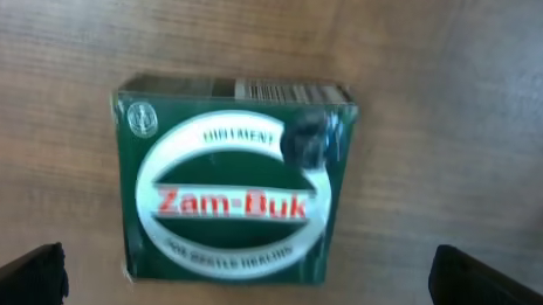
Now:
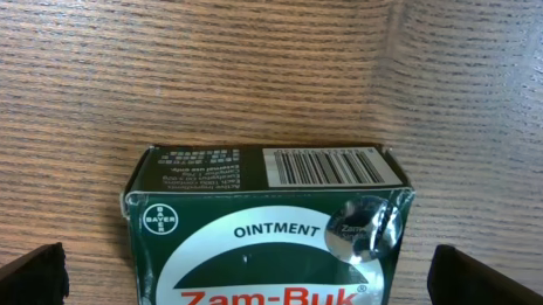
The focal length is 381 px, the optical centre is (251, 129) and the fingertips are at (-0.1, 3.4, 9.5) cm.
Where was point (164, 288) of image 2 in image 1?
[142, 181]
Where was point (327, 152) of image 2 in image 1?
[290, 83]
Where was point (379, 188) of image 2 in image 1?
[328, 105]
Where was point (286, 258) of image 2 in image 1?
[247, 162]
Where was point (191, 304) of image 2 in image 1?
[165, 200]
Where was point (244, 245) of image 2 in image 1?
[212, 148]
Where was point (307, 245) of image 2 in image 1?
[265, 154]
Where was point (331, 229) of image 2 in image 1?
[286, 137]
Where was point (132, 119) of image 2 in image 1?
[127, 46]
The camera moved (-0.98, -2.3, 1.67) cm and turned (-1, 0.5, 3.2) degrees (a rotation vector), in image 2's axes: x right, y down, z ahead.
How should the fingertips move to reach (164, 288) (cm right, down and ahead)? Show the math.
Match in image 1: (142, 181)
Lens distortion: small
With the camera's turn undone = (142, 181) rotated by (1, -0.5, -3.2) degrees = (142, 180)
Parallax in y = 180 − 288 = -108 px
Pixels from centre = 180 − 129 = 51 px
Depth = (focal length × move down − pixels from centre × move ahead) ÷ parallax = (381 × (-2.3) − 51 × 1.67) ÷ (-108) = (-876.3 − 85.17) ÷ (-108) = -961.47 ÷ (-108) = 8.9 cm
Right of the camera = (x − centre x) × depth ÷ focal length = (164 − 251) × 8.9 ÷ 381 = -2.0 cm
Down from the camera = (y − centre y) × depth ÷ focal length = (288 − 129) × 8.9 ÷ 381 = 3.7 cm
From the fingertips = (right, down, depth) − fingertips = (-2.0, 3.7, 8.9) − (-0.1, 3.4, 9.5) = (-1.9, 0.3, -0.6) cm
Between the fingers? yes
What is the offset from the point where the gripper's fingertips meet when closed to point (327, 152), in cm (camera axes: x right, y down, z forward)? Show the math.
Match in image 1: (290, 83)
Lens distortion: small
With the camera's turn undone = (290, 83) rotated by (1, -0.5, -3.2) degrees = (284, 74)
Parallax in y = 74 − 152 = -78 px
Pixels from centre = 74 − 129 = -55 px
Depth = (focal length × move down − pixels from centre × move ahead) ÷ parallax = (381 × (-2.3) − (-55) × 1.67) ÷ (-78) = (-876.3 − (-91.85)) ÷ (-78) = -784.45 ÷ (-78) = 10.1 cm
Right of the camera = (x − centre x) × depth ÷ focal length = (327 − 251) × 10.1 ÷ 381 = 2.0 cm
Down from the camera = (y − centre y) × depth ÷ focal length = (152 − 129) × 10.1 ÷ 381 = 0.6 cm
From the fingertips = (right, down, depth) − fingertips = (2.0, 0.6, 10.1) − (-0.1, 3.4, 9.5) = (2.1, -2.8, 0.6) cm
Between the fingers? no
